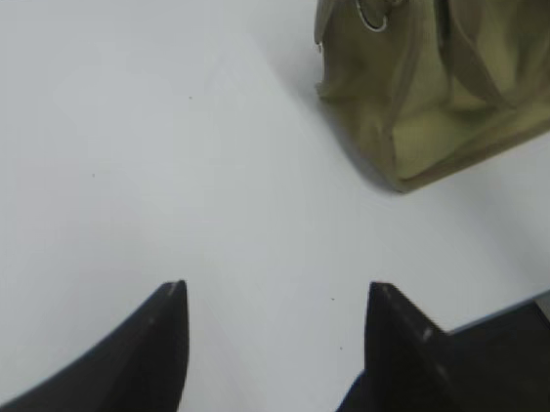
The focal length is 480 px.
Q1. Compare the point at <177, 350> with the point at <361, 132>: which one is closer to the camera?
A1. The point at <177, 350>.

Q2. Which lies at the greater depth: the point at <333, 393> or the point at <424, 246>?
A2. The point at <424, 246>.

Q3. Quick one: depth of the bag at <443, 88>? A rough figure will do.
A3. Roughly 15 inches.

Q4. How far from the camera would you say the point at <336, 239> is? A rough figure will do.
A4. Roughly 16 inches.

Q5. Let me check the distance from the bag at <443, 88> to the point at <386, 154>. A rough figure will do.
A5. Roughly 3 inches.

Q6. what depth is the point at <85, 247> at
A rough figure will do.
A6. Roughly 16 inches.

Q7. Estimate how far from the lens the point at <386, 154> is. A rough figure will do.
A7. Roughly 16 inches.

